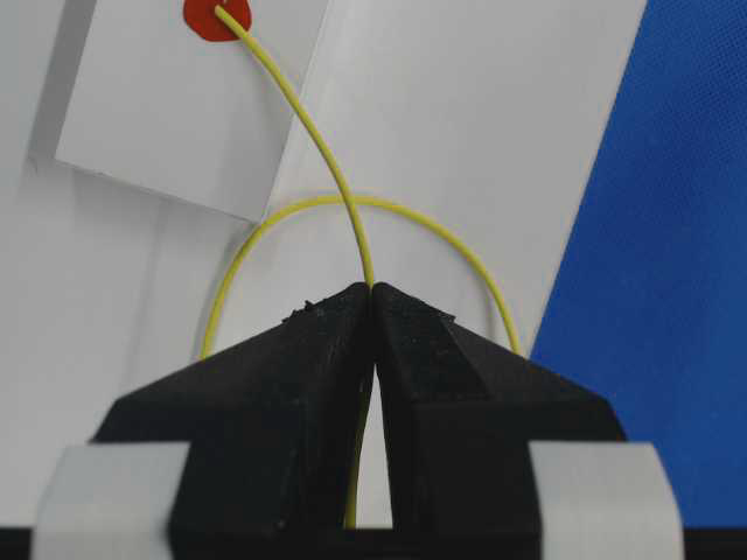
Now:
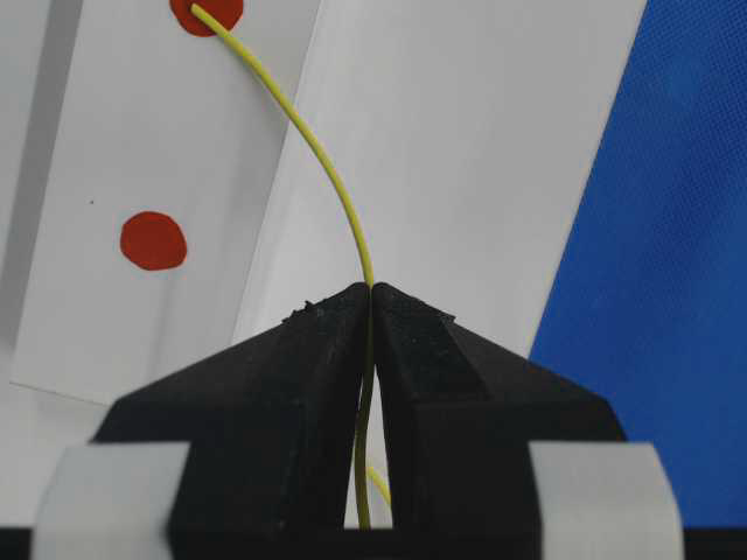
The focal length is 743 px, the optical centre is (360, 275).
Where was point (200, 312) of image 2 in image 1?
[260, 90]
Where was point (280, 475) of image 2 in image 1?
on the gripper
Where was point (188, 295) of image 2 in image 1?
[249, 72]
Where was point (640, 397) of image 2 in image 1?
[692, 242]
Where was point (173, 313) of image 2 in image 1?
[232, 90]
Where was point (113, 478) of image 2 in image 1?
on the gripper
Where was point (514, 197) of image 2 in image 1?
[571, 16]
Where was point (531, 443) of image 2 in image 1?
on the gripper
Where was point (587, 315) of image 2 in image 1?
[640, 152]
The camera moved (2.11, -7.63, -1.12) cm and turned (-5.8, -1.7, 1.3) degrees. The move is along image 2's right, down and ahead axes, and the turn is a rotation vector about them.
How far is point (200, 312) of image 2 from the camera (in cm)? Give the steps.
In image 1: (260, 90)
Lens distortion: small
Without the rotation = (260, 90) rotated by (5.8, 1.7, -1.3) degrees = (274, 11)
Parallax in y = 11 − 312 = -301 px
Pixels from centre = 11 − 275 = -264 px
Depth = (focal length × move down − pixels from centre × move ahead) / parallax = (743 × (-7.63) − (-264) × (-1.12)) / (-301) = (-5669.09 − 295.68) / (-301) = -5964.77 / (-301) = 19.8 cm
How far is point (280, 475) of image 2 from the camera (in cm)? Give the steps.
In image 1: it moves with the camera, so can't triangulate
Estimated depth ≈ 6.6 cm
